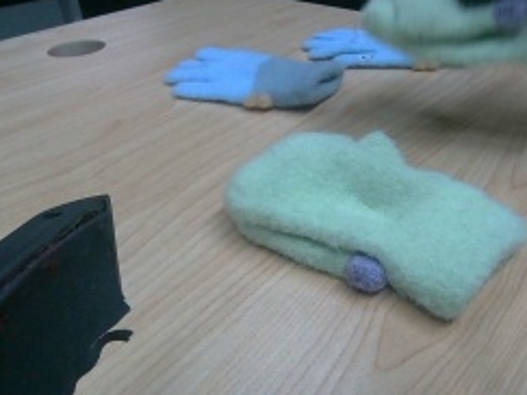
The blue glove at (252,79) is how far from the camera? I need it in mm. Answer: Its depth is about 325 mm.
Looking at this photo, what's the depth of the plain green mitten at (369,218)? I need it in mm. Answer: I'd say 181 mm.
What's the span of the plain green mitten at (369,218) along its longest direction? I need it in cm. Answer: Roughly 10.6 cm at its longest.
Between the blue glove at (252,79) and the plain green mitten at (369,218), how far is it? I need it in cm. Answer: 18.0 cm or so.
